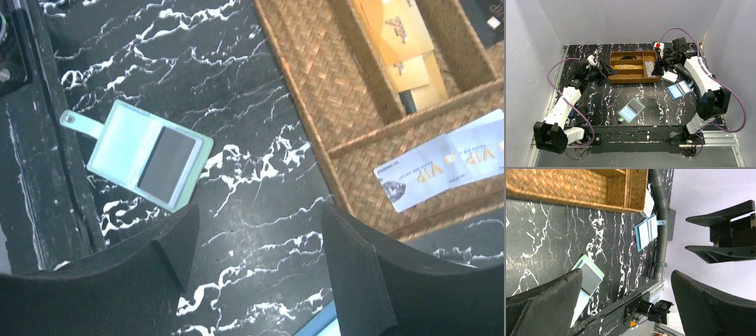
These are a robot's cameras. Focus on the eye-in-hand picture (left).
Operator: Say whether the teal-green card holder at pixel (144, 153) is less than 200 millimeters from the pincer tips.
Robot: no
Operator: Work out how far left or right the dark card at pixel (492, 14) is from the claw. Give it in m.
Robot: right: 0.255
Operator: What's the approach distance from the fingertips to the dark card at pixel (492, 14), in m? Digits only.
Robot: 0.246
